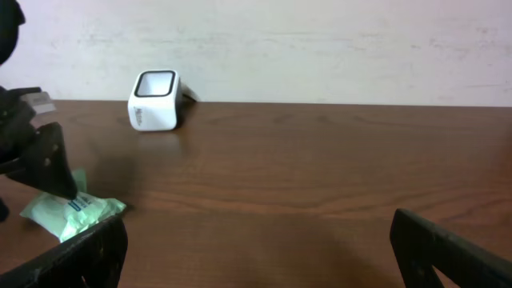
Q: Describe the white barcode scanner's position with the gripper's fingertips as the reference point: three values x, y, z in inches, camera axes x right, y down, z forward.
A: (-7.0, -4.2, 14.7)
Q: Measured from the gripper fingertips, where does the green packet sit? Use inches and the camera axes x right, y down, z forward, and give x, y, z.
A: (-8.2, 1.9, 7.6)
